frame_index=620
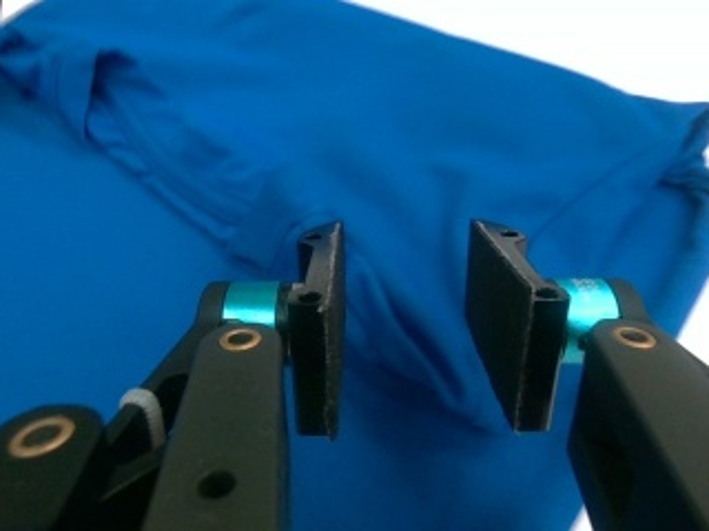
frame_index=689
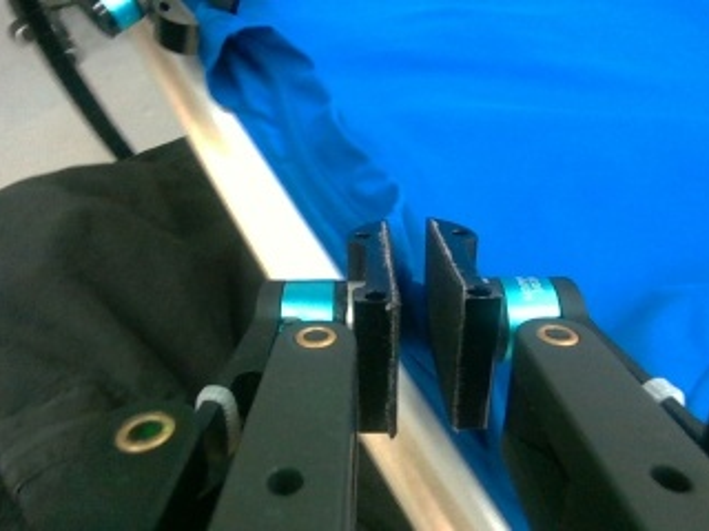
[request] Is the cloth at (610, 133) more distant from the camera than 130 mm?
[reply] yes
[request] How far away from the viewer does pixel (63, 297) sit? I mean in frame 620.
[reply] approximately 185 mm
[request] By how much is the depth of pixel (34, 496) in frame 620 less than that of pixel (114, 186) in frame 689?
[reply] 297 mm
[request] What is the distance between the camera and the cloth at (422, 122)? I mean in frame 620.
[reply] approximately 214 mm
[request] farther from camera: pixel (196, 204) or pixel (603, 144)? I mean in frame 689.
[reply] pixel (196, 204)
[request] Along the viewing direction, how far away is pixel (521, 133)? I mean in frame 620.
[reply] approximately 206 mm
